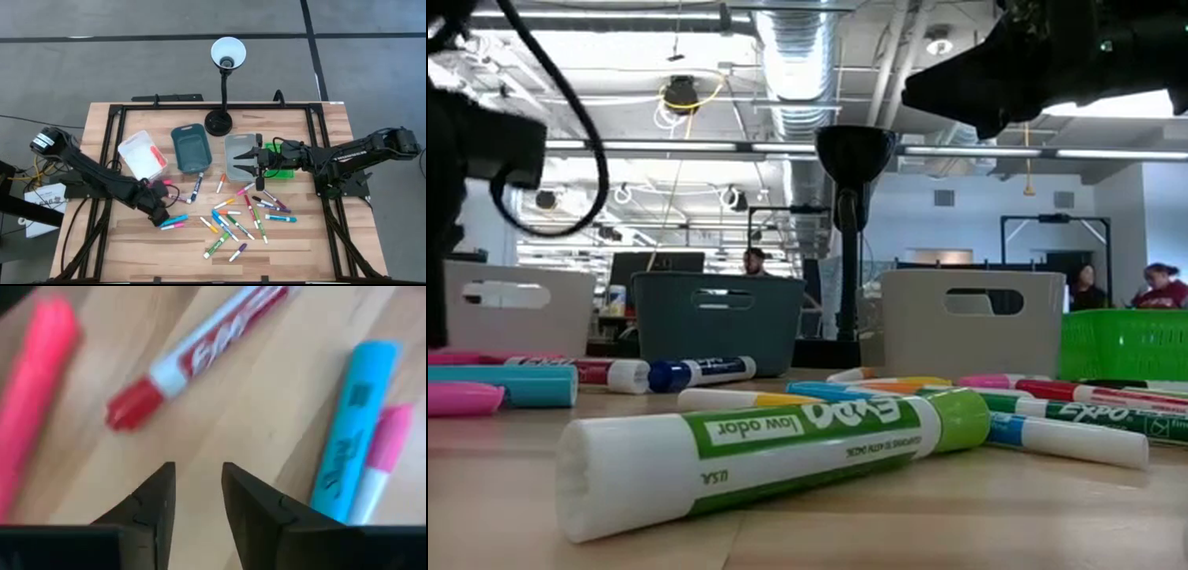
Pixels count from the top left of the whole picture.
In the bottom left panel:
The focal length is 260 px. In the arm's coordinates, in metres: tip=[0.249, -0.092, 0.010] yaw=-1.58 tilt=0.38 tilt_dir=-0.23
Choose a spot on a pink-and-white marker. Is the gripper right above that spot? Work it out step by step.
Pink-and-white marker: at (380, 460)
Where the gripper would land: (193, 468)
Offset right in the image ≈ 0.097 m
Offset up in the image ≈ 0.004 m
Image right, in the arm's axes = (cos(yaw), sin(yaw)) = (cos(-1.58), sin(-1.58)) = (-0.009, -1.000)
Image up, in the arm's axes = (-sin(yaw), cos(yaw)) = (1.000, -0.009)
Move = offset right × image right + offset up × image up = 0.097 × (-0.009, -1.000) + 0.004 × (1.000, -0.009) = (0.003, -0.097) m
New position = tip + move = (0.249, -0.092) + (0.003, -0.097) = (0.252, -0.189) m
Distance to move = √(0.003² + (-0.097)²) = 0.097 m
Lined up (within 0.02 m)? 0.097 ≥ 0.02, so no
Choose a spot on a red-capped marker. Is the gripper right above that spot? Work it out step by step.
Red-capped marker: at (199, 353)
Where the gripper would land: (193, 468)
Offset right in the image ≈ 0.001 m
Offset up in the image ≈ 0.056 m
Image right, in the arm's axes = (cos(yaw), sin(yaw)) = (cos(-1.58), sin(-1.58)) = (-0.009, -1.000)
Image up, in the arm's axes = (-sin(yaw), cos(yaw)) = (1.000, -0.009)
Move = offset right × image right + offset up × image up = 0.001 × (-0.009, -1.000) + 0.056 × (1.000, -0.009) = (0.056, -0.002) m
New position = tip + move = (0.249, -0.092) + (0.056, -0.002) = (0.305, -0.094) m
Distance to move = √(0.056² + (-0.002)²) = 0.056 m
Lined up (within 0.02 m)? 0.056 ≥ 0.02, so no
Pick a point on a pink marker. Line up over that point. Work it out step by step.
Pink marker: at (17, 421)
Where the gripper would land: (193, 468)
Offset right in the image ≈ -0.083 m
Offset up in the image ≈ 0.024 m
Image right, in the arm's axes = (cos(yaw), sin(yaw)) = (cos(-1.58), sin(-1.58)) = (-0.009, -1.000)
Image up, in the arm's axes = (-sin(yaw), cos(yaw)) = (1.000, -0.009)
Move = offset right × image right + offset up × image up = -0.083 × (-0.009, -1.000) + 0.024 × (1.000, -0.009) = (0.025, 0.083) m
New position = tip + move = (0.249, -0.092) + (0.025, 0.083) = (0.274, -0.009) m
Distance to move = √(0.025² + 0.083²) = 0.087 m
Lined up before moving (within 0.02 m)? 0.087 ≥ 0.02, so no
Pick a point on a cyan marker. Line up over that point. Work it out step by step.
Cyan marker: at (356, 421)
Where the gripper would land: (193, 468)
Offset right in the image ≈ 0.079 m
Offset up in the image ≈ 0.024 m
Image right, in the arm's axes = (cos(yaw), sin(yaw)) = (cos(-1.58), sin(-1.58)) = (-0.009, -1.000)
Image up, in the arm's axes = (-sin(yaw), cos(yaw)) = (1.000, -0.009)
Move = offset right × image right + offset up × image up = 0.079 × (-0.009, -1.000) + 0.024 × (1.000, -0.009) = (0.023, -0.079) m
New position = tip + move = (0.249, -0.092) + (0.023, -0.079) = (0.272, -0.171) m
Distance to move = √(0.023² + (-0.079)²) = 0.082 m
Lined up before moving (within 0.02 m)? 0.082 ≥ 0.02, so no
